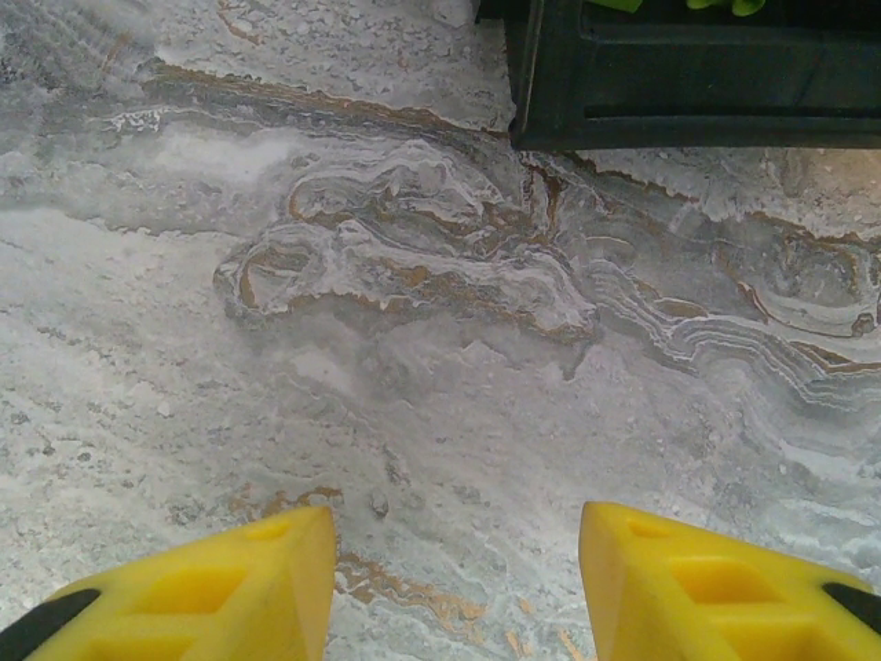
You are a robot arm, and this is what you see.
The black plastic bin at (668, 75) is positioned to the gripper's right.
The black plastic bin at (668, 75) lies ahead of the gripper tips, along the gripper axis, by 3 in.
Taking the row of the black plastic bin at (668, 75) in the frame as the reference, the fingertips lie below it.
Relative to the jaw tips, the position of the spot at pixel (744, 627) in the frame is lower.
